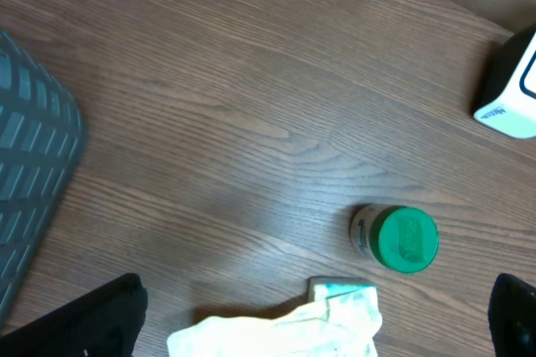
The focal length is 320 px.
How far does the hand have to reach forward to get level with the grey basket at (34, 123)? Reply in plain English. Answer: Looking down the gripper's axis, the fingertips are behind the grey basket by 146 millimetres.
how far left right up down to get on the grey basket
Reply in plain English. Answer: For a straight-on approach to the grey basket, shift the end effector 187 millimetres to the left and 9 millimetres up.
